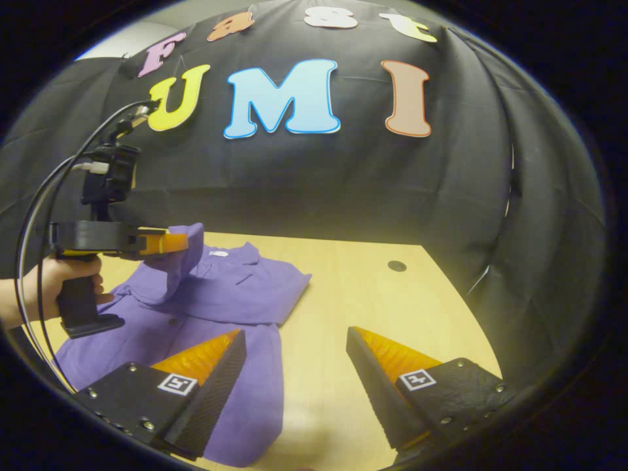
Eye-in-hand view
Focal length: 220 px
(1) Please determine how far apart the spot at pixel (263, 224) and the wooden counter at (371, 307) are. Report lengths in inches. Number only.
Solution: 17.1
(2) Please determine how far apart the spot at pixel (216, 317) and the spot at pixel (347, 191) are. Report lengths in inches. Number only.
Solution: 19.2
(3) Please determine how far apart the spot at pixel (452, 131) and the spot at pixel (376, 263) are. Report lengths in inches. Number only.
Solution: 20.5
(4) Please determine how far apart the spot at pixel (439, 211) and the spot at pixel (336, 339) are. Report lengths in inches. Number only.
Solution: 21.0
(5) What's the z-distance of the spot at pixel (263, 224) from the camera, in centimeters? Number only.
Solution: 64.8
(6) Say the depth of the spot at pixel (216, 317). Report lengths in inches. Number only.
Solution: 11.8
